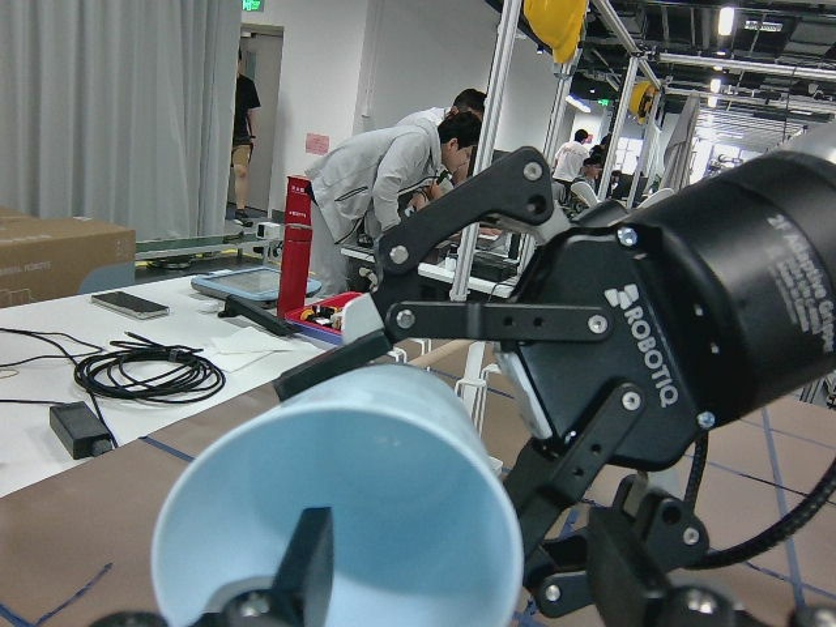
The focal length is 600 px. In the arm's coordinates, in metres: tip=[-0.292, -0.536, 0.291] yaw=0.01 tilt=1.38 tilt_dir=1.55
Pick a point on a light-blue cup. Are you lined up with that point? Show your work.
Light-blue cup: at (379, 444)
Going straight down, the gripper lands at: (468, 532)
Gap right in the image ≈ -0.026 m
Gap up in the image ≈ 0.045 m
Image right, in the arm's axes = (cos(yaw), sin(yaw)) = (cos(0.01), sin(0.01)) = (1.000, 0.010)
Image up, in the arm's axes = (-sin(yaw), cos(yaw)) = (-0.010, 1.000)
Move = gap right × image right + gap up × image up = -0.026 × (1.000, 0.010) + 0.045 × (-0.010, 1.000) = (-0.026, 0.045) m
Goal = tip + move = (-0.292, -0.536) + (-0.026, 0.045) = (-0.318, -0.491) m
Length of the move = √((-0.026)² + 0.045²) = 0.052 m
Lined up (within 0.02 m)? 0.052 ≥ 0.02, so no
